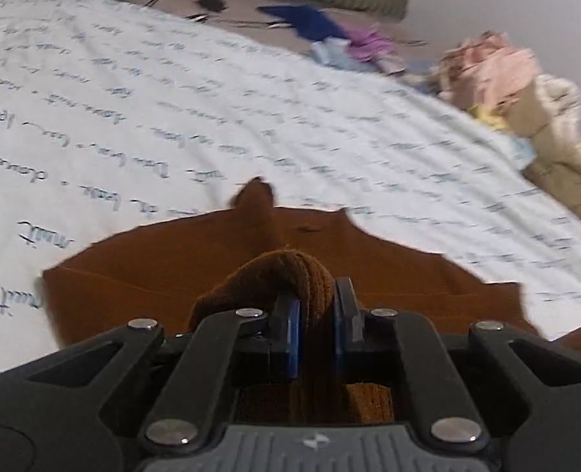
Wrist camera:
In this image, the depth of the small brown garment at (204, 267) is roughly 38.7 cm.
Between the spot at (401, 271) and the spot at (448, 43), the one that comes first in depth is the spot at (401, 271).
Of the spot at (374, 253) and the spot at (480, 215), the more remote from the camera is the spot at (480, 215).
